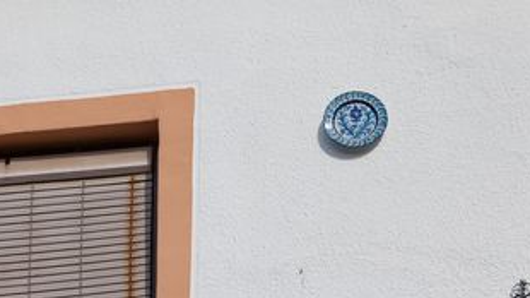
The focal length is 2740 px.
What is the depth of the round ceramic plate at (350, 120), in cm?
1137.5
